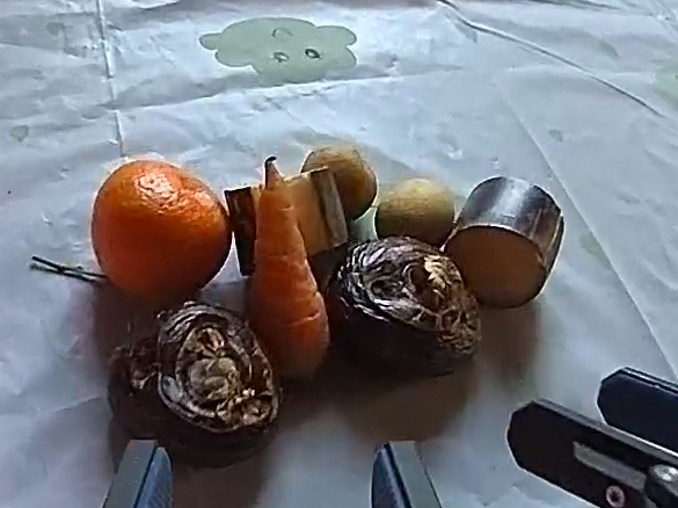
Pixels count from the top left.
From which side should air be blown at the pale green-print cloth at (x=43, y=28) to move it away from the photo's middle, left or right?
right

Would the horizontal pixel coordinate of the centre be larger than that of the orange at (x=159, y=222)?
yes

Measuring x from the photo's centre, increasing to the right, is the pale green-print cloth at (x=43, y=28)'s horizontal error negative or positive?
negative

